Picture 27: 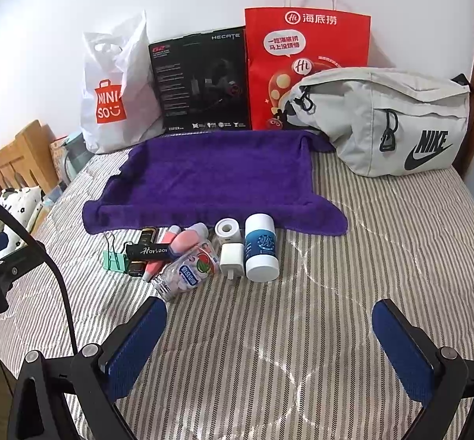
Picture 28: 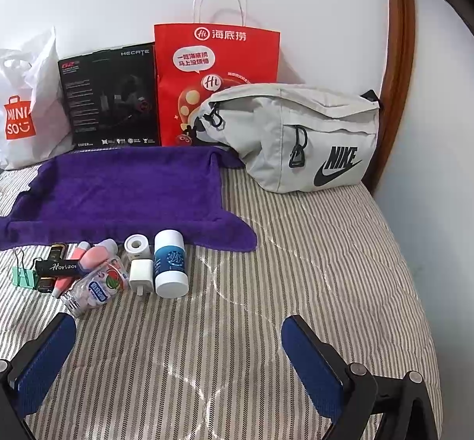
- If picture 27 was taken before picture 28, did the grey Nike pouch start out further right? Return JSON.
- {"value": "yes"}
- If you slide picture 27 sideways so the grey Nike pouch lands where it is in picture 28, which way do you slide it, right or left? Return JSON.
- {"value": "left"}
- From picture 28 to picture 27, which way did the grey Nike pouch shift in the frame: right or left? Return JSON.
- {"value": "right"}
